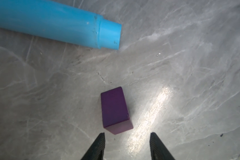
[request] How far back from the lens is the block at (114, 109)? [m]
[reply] about 0.109 metres
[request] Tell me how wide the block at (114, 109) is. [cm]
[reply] about 2.9 centimetres
